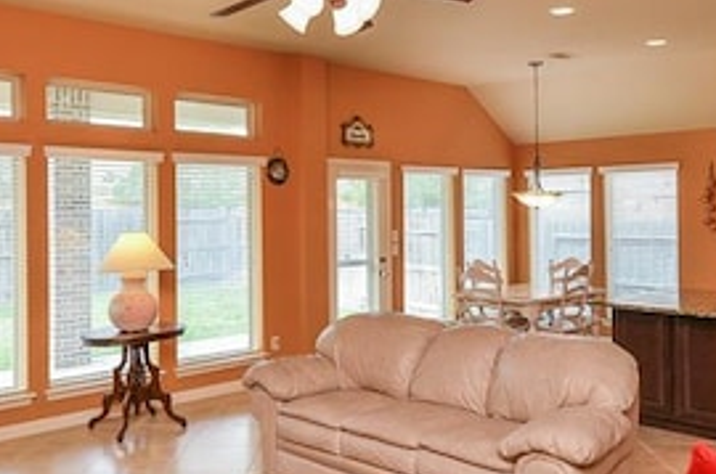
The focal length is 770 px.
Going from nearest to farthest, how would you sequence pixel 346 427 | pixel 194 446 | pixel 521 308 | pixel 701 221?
1. pixel 346 427
2. pixel 194 446
3. pixel 521 308
4. pixel 701 221

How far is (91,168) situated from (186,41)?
130 centimetres

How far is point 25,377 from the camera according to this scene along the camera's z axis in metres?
5.40

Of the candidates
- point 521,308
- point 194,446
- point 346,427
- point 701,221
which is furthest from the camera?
point 701,221

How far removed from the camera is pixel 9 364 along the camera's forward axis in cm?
538

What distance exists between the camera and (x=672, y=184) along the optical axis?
27.1 ft

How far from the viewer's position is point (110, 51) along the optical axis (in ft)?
18.9

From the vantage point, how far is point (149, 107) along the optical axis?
6001 millimetres

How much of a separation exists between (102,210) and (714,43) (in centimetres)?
528

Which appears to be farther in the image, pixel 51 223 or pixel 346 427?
pixel 51 223

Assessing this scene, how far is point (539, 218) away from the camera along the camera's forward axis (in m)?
9.47

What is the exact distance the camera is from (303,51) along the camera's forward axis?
6.78 meters

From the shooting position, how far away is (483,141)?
9.10m

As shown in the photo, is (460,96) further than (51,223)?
Yes

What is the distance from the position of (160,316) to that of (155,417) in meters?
0.79

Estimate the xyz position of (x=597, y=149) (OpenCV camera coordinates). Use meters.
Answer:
(2.76, -1.02, 8.85)

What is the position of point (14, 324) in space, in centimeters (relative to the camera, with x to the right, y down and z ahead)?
(-239, 60, 539)

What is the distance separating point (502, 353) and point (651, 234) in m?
5.12

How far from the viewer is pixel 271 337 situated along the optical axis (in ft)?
22.1

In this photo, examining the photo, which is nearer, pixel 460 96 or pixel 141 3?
pixel 141 3

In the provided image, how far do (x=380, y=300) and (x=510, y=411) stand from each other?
160 inches

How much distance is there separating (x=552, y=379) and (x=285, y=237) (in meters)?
3.57

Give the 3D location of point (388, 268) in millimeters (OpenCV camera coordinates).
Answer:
(313, 319, 7928)
